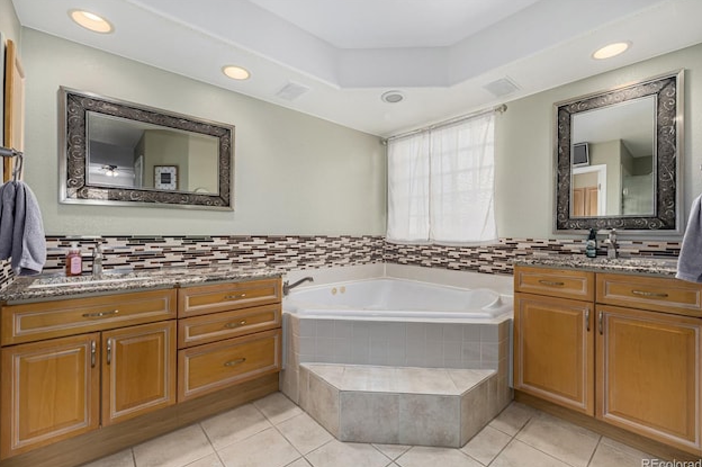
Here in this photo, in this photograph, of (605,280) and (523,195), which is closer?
(605,280)

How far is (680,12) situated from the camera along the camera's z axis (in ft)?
5.25

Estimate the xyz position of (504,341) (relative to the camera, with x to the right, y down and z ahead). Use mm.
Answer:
(988, 694, 2015)

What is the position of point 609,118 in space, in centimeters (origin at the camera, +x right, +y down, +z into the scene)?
(178, -79, 216)

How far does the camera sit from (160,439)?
5.75 ft

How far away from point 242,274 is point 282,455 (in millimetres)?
1041

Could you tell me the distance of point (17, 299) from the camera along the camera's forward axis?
134 cm

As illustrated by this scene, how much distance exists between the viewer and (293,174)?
292 centimetres

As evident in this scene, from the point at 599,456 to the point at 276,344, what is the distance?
191cm

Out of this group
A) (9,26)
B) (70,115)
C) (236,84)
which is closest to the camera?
(9,26)

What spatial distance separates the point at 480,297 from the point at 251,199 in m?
2.08

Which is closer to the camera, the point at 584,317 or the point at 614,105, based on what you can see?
the point at 584,317

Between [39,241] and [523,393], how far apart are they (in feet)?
9.06

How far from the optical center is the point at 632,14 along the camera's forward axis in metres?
1.61

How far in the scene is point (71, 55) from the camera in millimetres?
1914

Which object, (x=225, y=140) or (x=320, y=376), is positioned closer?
(x=320, y=376)

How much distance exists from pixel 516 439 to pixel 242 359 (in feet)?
5.46

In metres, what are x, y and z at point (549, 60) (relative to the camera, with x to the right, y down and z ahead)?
(1.29, -1.13, 2.04)

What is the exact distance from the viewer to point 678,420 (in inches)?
58.5

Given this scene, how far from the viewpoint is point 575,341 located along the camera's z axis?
5.93ft

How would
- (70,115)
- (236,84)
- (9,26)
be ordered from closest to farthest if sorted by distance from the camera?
1. (9,26)
2. (70,115)
3. (236,84)

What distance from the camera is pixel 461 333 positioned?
1966mm

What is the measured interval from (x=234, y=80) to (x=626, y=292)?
285 centimetres
